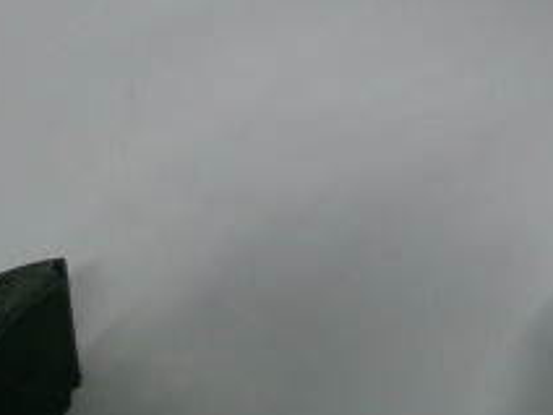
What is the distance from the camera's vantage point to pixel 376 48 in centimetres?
13.8

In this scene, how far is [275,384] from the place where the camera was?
0.326 ft

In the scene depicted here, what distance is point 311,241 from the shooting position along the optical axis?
4.45 inches

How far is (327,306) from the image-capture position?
4.18 inches

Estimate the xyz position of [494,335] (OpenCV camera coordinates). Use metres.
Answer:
(0.041, 0.024, 0.103)

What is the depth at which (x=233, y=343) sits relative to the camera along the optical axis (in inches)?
4.06

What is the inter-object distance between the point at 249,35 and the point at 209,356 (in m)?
0.079

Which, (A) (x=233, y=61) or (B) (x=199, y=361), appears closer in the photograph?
(B) (x=199, y=361)

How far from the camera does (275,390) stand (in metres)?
0.099

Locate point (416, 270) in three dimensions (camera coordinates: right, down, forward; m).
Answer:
(0.027, 0.012, 0.110)

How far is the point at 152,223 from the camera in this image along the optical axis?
116 millimetres

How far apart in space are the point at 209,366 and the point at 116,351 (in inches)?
0.69

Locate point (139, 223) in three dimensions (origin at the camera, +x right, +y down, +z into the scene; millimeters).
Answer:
(-28, 3, 116)

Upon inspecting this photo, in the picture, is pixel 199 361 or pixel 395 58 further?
pixel 395 58

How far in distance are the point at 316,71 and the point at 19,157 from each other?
0.227 ft

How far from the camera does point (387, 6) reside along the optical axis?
0.145 metres

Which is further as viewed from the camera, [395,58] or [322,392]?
[395,58]

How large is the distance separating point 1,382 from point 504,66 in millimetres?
123

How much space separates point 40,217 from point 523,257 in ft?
0.320

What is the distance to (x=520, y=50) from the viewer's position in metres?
0.137

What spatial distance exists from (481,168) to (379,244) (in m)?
0.029
